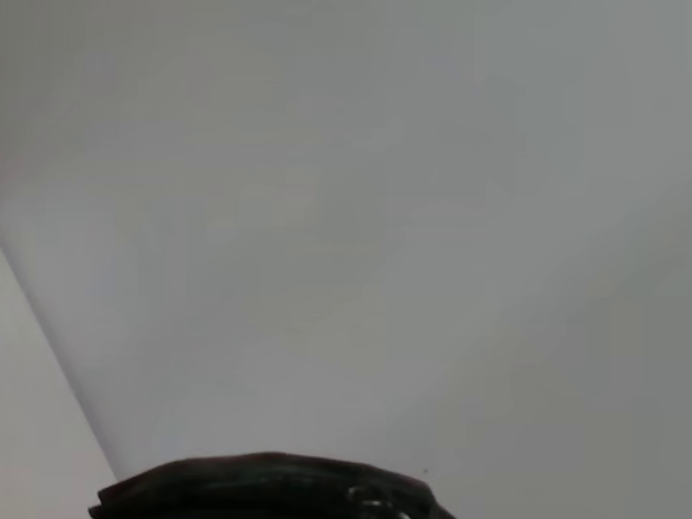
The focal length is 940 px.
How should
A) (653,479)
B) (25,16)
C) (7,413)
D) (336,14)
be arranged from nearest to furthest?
(653,479) < (7,413) < (336,14) < (25,16)

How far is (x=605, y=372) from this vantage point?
47.1cm

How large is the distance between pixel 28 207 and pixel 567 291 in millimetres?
417

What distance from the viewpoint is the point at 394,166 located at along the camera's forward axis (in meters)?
0.571

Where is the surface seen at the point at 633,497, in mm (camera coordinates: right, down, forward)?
(132, 110, 444)

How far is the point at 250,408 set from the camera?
55.6 cm

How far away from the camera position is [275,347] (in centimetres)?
56.4

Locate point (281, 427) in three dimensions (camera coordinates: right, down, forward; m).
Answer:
(-0.037, 0.097, 0.542)

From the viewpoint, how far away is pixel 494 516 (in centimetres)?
46.9

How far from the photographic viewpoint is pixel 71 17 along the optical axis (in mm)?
751

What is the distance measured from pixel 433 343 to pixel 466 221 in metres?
0.072

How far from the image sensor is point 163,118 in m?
0.673

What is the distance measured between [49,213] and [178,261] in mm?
136

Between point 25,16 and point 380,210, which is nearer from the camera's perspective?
point 380,210

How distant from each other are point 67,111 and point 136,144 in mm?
84

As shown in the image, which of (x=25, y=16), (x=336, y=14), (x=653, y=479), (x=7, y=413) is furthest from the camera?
(x=25, y=16)

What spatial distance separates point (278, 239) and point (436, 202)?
105mm

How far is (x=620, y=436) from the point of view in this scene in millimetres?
457

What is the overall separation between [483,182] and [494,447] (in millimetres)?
151

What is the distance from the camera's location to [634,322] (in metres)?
0.474

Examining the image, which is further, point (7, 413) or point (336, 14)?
point (336, 14)

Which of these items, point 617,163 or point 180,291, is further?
point 180,291

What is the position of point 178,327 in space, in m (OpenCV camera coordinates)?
(-0.107, 0.044, 0.602)
